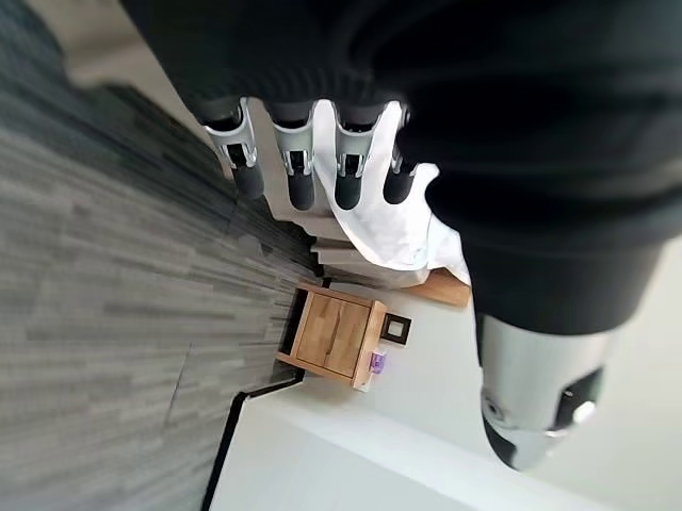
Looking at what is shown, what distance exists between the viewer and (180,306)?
0.981 meters

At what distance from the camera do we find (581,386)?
11.5cm

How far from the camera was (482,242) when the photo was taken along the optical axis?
0.288ft

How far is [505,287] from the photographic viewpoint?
94 mm

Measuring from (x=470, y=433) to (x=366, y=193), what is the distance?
140.7cm

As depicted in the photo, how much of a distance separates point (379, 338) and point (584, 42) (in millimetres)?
1732

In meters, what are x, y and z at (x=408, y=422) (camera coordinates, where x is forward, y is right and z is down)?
(1.653, 0.297, 0.729)

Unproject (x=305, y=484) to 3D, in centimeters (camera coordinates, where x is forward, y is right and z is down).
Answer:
(122.9, -15.8, 77.1)

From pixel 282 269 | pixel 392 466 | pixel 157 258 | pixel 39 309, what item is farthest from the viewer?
pixel 282 269

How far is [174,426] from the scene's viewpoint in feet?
3.527

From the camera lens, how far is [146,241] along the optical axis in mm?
834

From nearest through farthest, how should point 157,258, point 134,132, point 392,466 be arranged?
1. point 134,132
2. point 157,258
3. point 392,466

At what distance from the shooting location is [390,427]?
5.140 ft

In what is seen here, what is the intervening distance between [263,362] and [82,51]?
1.268 m

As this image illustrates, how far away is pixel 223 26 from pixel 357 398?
1809 mm

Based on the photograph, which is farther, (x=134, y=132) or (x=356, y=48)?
(x=134, y=132)

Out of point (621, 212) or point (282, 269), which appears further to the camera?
point (282, 269)

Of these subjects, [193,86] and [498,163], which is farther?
[193,86]

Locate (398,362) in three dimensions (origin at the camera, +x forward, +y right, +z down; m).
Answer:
(1.722, 0.256, 0.453)

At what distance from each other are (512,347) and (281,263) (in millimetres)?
1360

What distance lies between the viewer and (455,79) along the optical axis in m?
0.065

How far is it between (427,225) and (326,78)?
32.41 inches

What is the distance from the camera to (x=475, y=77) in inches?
2.48
